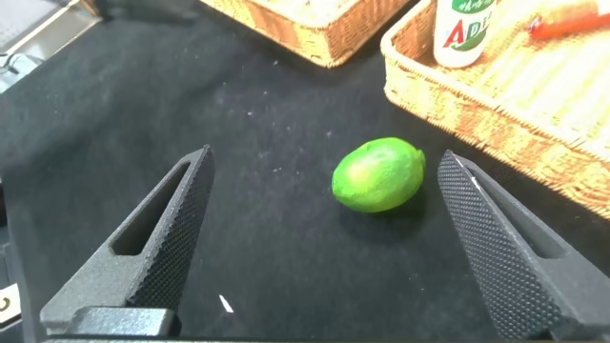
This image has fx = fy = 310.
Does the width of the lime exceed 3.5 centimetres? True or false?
True.
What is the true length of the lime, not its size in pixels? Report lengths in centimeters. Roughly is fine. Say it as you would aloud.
Nine centimetres.
